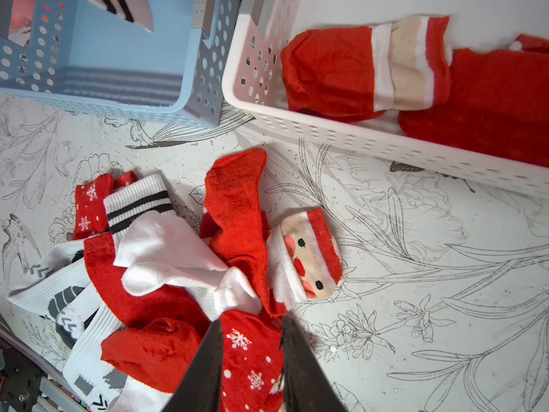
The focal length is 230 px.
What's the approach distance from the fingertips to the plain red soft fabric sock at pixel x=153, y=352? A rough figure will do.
6 centimetres
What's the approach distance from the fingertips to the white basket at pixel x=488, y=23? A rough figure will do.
18 centimetres
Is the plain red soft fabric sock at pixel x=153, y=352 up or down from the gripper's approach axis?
down
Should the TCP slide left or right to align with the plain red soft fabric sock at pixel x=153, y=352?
left
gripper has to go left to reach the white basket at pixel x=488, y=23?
no
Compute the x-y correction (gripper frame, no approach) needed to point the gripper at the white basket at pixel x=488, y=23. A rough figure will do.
right 20 centimetres, up 13 centimetres
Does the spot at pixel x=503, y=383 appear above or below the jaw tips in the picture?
below
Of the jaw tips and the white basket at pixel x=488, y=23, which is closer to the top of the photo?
the white basket at pixel x=488, y=23
